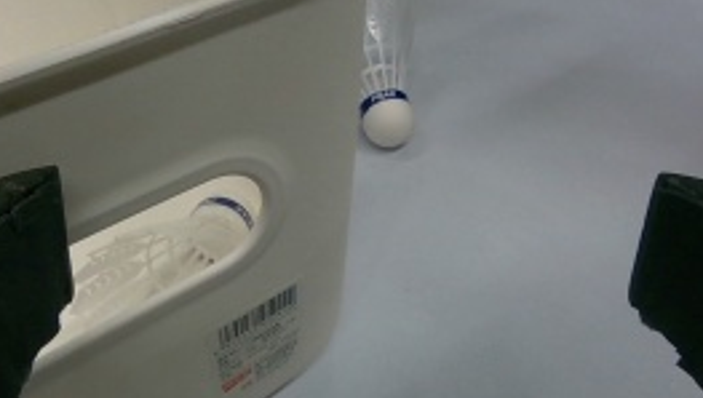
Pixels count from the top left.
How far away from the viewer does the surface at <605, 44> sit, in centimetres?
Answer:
roughly 38 centimetres
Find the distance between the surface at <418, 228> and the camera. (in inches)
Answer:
roughly 10 inches
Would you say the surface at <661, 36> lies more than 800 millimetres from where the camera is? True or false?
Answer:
false
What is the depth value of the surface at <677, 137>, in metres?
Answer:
roughly 0.31 metres
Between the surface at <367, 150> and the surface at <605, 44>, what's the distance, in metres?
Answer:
roughly 0.19 metres
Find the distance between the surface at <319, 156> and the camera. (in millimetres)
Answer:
roughly 137 millimetres
